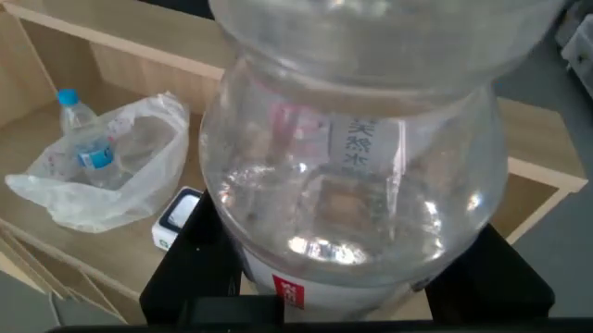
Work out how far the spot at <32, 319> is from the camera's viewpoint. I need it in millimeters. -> about 1057 millimeters
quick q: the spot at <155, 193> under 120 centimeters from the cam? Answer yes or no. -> yes
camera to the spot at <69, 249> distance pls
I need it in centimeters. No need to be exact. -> about 55 centimeters
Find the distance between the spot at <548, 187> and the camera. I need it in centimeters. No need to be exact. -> about 43 centimeters
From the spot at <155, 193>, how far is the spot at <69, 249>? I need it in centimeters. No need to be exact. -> about 18 centimeters
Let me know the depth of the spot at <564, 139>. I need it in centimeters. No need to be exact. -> about 47 centimeters
